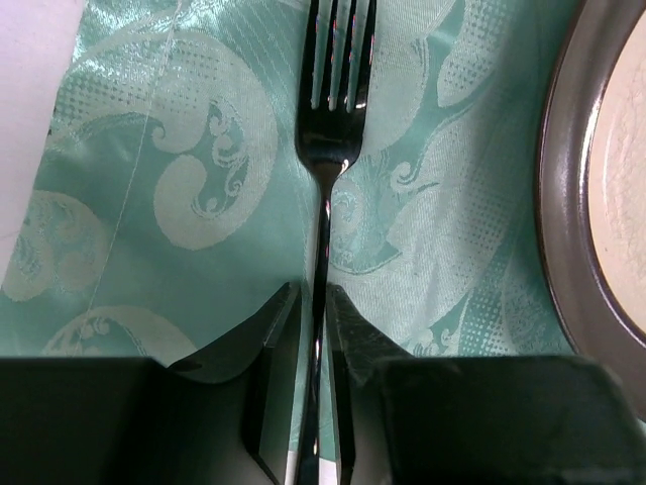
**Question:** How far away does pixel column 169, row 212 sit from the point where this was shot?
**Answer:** Pixel column 169, row 212 has a depth from the camera of 137mm.

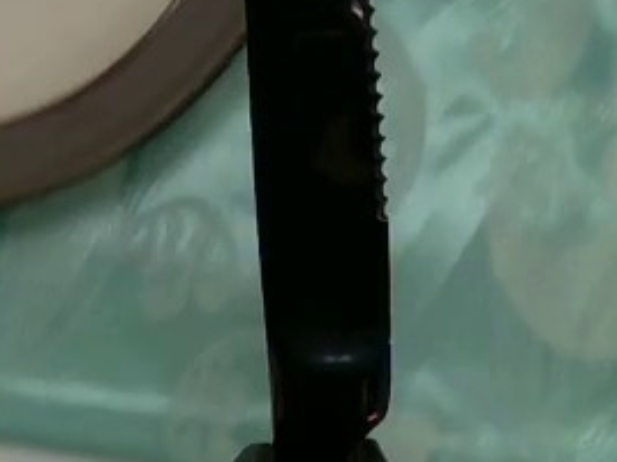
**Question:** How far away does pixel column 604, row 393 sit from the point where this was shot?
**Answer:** Pixel column 604, row 393 has a depth from the camera of 237mm.

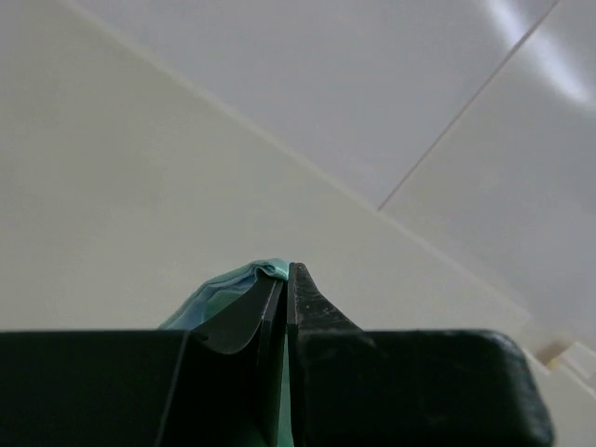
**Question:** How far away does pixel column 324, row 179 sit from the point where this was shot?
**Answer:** Pixel column 324, row 179 has a depth from the camera of 571mm.

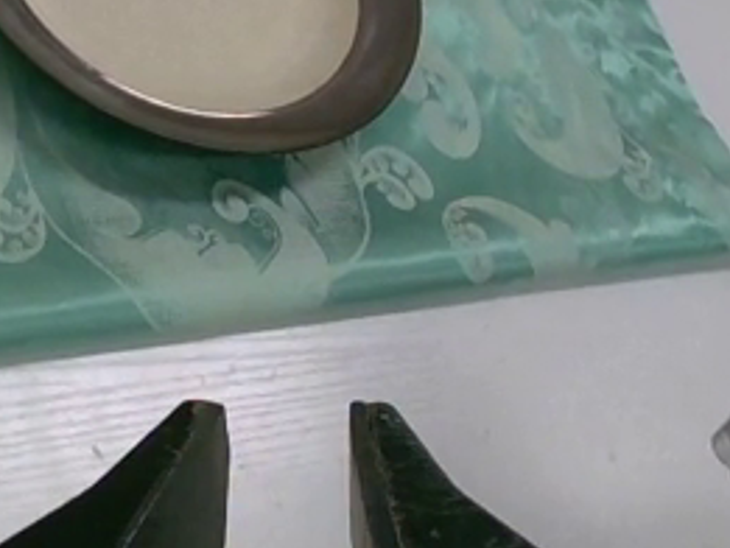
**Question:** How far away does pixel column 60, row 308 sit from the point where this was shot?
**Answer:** Pixel column 60, row 308 has a depth from the camera of 398mm.

